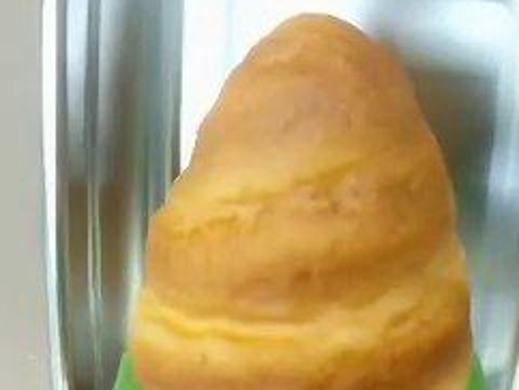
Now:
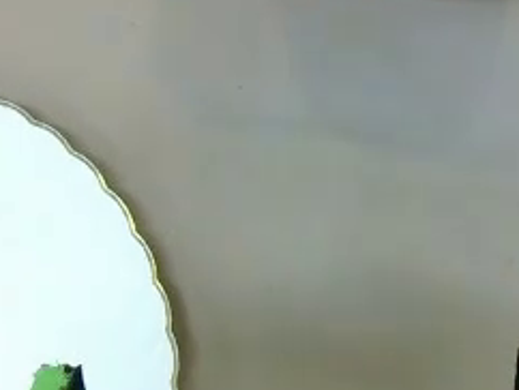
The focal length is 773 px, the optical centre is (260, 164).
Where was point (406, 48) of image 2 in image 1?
out of view
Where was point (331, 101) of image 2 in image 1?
out of view
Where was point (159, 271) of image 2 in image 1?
out of view
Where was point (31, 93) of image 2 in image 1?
out of view
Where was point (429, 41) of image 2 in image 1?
out of view
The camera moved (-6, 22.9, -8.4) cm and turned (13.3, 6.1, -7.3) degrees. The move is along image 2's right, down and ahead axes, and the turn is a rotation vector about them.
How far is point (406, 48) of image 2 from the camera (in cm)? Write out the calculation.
In image 1: out of view, so can't triangulate
Depth ≈ 28.6 cm
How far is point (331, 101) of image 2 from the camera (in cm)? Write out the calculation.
In image 1: out of view, so can't triangulate
Depth ≈ 28.9 cm
